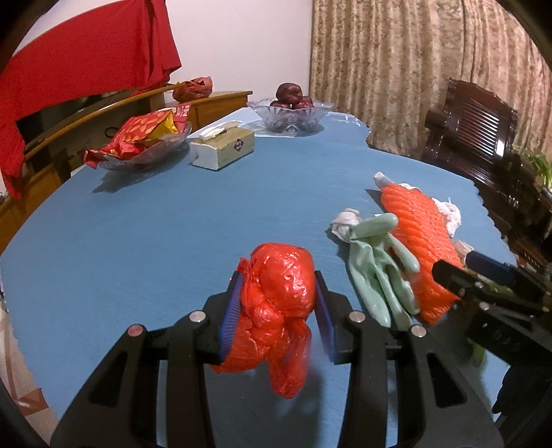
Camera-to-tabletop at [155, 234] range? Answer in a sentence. From the viewpoint of this photo, the tabletop at [155, 234] is 25.9cm away.
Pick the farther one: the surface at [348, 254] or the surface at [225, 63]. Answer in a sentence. In this photo, of the surface at [348, 254] and the surface at [225, 63], the more distant one is the surface at [225, 63].
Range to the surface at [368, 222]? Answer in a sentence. Seen from the camera, the surface at [368, 222] lies at a depth of 19.5cm.
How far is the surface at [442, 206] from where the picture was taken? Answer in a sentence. The surface at [442, 206] lies at roughly 24.8cm from the camera.
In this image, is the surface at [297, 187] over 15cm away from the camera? Yes.
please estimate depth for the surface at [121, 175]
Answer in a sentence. The z-distance from the camera to the surface at [121, 175] is 42.1cm.
